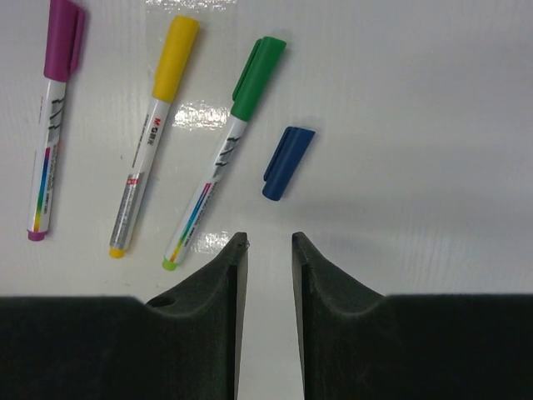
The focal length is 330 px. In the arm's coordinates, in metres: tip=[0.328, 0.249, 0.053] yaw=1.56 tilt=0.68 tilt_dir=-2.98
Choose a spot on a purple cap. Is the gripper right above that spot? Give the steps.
Purple cap: at (67, 16)
Where the gripper would land: (279, 217)
Gap right in the image ≈ -0.103 m
Gap up in the image ≈ 0.105 m
Image right, in the arm's axes = (cos(yaw), sin(yaw)) = (cos(1.56), sin(1.56)) = (0.011, 1.000)
Image up, in the arm's axes = (-sin(yaw), cos(yaw)) = (-1.000, 0.011)
Move = gap right * image right + gap up * image up = -0.103 * (0.011, 1.000) + 0.105 * (-1.000, 0.011) = (-0.106, -0.102) m
Target = tip + move = (0.328, 0.249) + (-0.106, -0.102) = (0.222, 0.147) m
Length of the move = sqrt((-0.106)^2 + (-0.102)^2) = 0.147 m
Lined up (within 0.02 m)? 0.147 >= 0.02, so no
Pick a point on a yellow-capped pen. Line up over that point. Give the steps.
Yellow-capped pen: at (180, 37)
Where the gripper would land: (279, 217)
Gap right in the image ≈ -0.046 m
Gap up in the image ≈ 0.093 m
Image right, in the arm's axes = (cos(yaw), sin(yaw)) = (cos(1.56), sin(1.56)) = (0.011, 1.000)
Image up, in the arm's axes = (-sin(yaw), cos(yaw)) = (-1.000, 0.011)
Move = gap right * image right + gap up * image up = -0.046 * (0.011, 1.000) + 0.093 * (-1.000, 0.011) = (-0.094, -0.045) m
Target = tip + move = (0.328, 0.249) + (-0.094, -0.045) = (0.234, 0.204) m
Length of the move = sqrt((-0.094)^2 + (-0.045)^2) = 0.104 m
Lined up already (within 0.02 m)? 0.104 >= 0.02, so no
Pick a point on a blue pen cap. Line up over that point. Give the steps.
Blue pen cap: at (295, 141)
Where the gripper would land: (279, 217)
Gap right in the image ≈ 0.010 m
Gap up in the image ≈ 0.042 m
Image right, in the arm's axes = (cos(yaw), sin(yaw)) = (cos(1.56), sin(1.56)) = (0.011, 1.000)
Image up, in the arm's axes = (-sin(yaw), cos(yaw)) = (-1.000, 0.011)
Move = gap right * image right + gap up * image up = 0.010 * (0.011, 1.000) + 0.042 * (-1.000, 0.011) = (-0.042, 0.010) m
Target = tip + move = (0.328, 0.249) + (-0.042, 0.010) = (0.286, 0.259) m
Length of the move = sqrt((-0.042)^2 + 0.010^2) = 0.043 m
Lined up already (within 0.02 m)? 0.043 >= 0.02, so no
